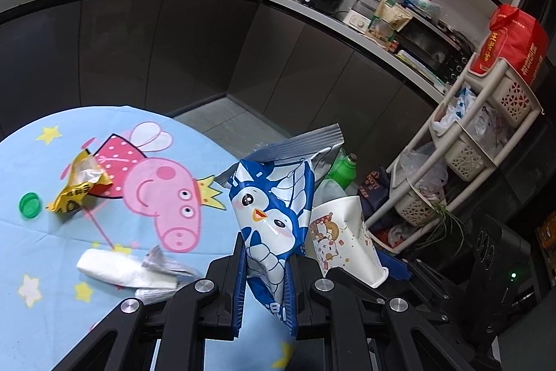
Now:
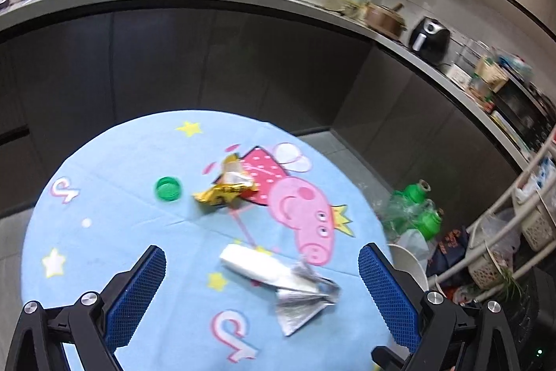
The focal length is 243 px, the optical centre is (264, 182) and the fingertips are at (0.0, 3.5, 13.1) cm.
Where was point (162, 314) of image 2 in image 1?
[47, 335]
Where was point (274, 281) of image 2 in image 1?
[129, 283]
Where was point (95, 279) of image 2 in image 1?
out of view
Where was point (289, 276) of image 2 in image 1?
[143, 274]
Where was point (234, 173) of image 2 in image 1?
[85, 171]
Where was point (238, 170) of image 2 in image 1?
[90, 166]
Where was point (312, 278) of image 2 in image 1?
[166, 272]
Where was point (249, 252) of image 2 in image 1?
[104, 255]
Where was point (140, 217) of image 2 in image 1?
[13, 240]
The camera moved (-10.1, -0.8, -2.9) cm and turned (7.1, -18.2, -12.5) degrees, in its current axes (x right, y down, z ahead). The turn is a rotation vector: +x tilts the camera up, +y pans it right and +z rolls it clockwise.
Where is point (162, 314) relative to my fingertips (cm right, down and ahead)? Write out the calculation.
In image 1: (47, 335)
Lens distortion: too large to triangulate
Depth ≈ 21.8 cm
Right of the camera ≈ -11.0 cm
Down from the camera ≈ 14.3 cm
Offset = (right, down, depth) - fingertips = (-11.0, 14.3, 21.8) - (0.0, 3.5, 13.1) = (-11.0, 10.8, 8.7) cm
Would closing now pinch that exact spot? no
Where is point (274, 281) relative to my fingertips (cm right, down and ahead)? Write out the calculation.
In image 1: (129, 283)
Lens distortion: too large to triangulate
Depth ≈ 25.7 cm
Right of the camera ≈ 1.1 cm
Down from the camera ≈ 11.2 cm
Offset = (right, down, depth) - fingertips = (1.1, 11.2, 25.7) - (0.0, 3.5, 13.1) = (1.1, 7.7, 12.6) cm
Would closing now pinch that exact spot? no
